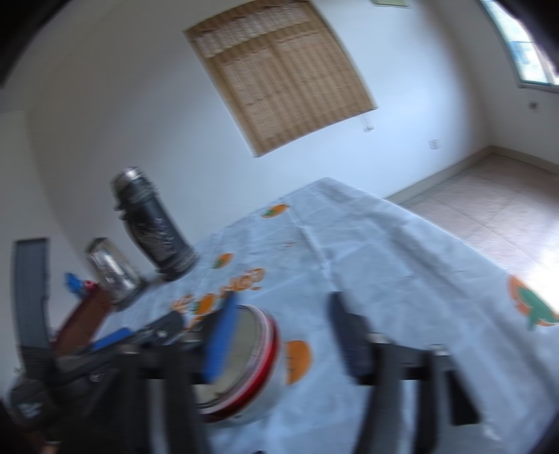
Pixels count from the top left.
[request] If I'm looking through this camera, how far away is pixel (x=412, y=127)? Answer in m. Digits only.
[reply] 1.6
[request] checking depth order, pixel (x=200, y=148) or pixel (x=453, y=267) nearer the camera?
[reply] pixel (x=453, y=267)
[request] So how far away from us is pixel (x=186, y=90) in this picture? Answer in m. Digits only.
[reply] 1.4
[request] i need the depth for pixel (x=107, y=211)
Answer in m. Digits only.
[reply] 1.7
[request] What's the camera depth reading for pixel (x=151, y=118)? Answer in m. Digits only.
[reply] 1.4
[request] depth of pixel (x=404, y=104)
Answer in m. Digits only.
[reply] 1.5
